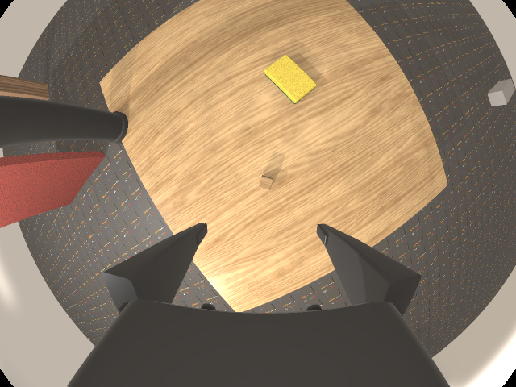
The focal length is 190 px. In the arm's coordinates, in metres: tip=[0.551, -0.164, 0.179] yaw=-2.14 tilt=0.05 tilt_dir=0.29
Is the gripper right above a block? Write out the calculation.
Block: at (266, 182)
Going straight down, the gripper lands at: (266, 186)
Error right in the image ~ -0.001 m
Error up in the image ~ 0.009 m
Image right, in the arm's axes = (cos(yaw), sin(yaw)) = (cos(-2.14), sin(-2.14)) = (-0.539, -0.842)
Image up, in the arm's axes = (-sin(yaw), cos(yaw)) = (0.842, -0.539)
Move = error right * image right + error up * image up = -0.001 * (-0.539, -0.842) + 0.009 * (0.842, -0.539) = (0.008, -0.004) m
Goal = tip + move = (0.551, -0.164) + (0.008, -0.004) = (0.559, -0.168) m
Distance to move = sqrt(0.008**2 + (-0.004)**2) = 0.009 m
Lined up (within 0.02 m)? 0.009 < 0.02, so yes
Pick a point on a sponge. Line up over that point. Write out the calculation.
Sponge: at (290, 78)
Going straight down, the gripper lands at: (266, 186)
Error right in the image ~ 0.051 m
Error up in the image ~ 0.237 m
Image right, in the arm's axes = (cos(yaw), sin(yaw)) = (cos(-2.14), sin(-2.14)) = (-0.539, -0.842)
Image up, in the arm's axes = (-sin(yaw), cos(yaw)) = (0.842, -0.539)
Move = error right * image right + error up * image up = 0.051 * (-0.539, -0.842) + 0.237 * (0.842, -0.539) = (0.172, -0.171) m
Goal = tip + move = (0.551, -0.164) + (0.172, -0.171) = (0.723, -0.335) m
Distance to move = sqrt(0.172**2 + (-0.171)**2) = 0.243 m
Lined up already (within 0.02 m)? 0.243 >= 0.02, so no
